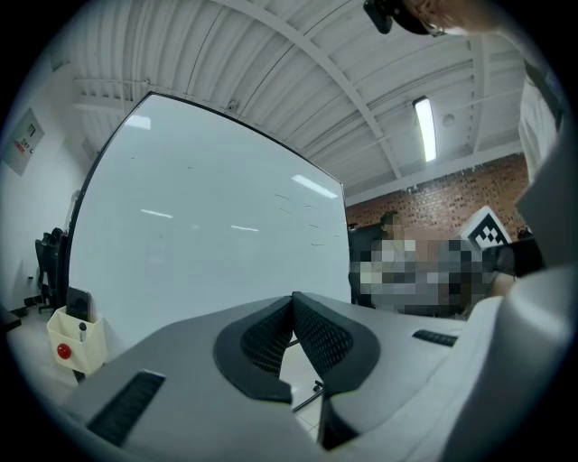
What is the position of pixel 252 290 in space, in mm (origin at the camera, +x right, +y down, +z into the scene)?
(-115, 183, 391)

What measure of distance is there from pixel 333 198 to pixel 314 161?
1672mm

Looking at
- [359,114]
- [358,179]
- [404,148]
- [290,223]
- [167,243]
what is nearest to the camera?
[167,243]

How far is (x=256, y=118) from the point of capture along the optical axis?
4.583 ft

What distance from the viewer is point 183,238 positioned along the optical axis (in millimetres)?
298

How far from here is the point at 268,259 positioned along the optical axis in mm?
451

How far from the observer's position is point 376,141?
5.308 ft

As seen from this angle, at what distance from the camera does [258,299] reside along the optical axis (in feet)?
1.299

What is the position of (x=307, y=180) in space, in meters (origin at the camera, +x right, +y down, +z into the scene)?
(0.092, -0.267, 0.689)

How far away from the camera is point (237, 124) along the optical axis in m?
0.468

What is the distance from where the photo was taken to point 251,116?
4.478 ft

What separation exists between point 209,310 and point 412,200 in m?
3.348

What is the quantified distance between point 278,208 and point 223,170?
0.789 feet

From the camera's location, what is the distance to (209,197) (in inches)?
14.26

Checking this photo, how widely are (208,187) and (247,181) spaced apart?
0.138m

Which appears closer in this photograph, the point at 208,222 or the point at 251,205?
the point at 208,222

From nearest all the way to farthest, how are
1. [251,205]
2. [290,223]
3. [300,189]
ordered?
[251,205] → [290,223] → [300,189]

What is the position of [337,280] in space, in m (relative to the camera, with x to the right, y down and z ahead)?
(0.253, 0.267, 0.684)

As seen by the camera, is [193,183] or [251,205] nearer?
[193,183]

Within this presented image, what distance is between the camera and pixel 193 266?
0.301 m

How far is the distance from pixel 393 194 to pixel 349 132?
1.727 metres

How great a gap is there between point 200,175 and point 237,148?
0.190 m

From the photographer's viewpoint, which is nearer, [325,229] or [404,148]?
[325,229]
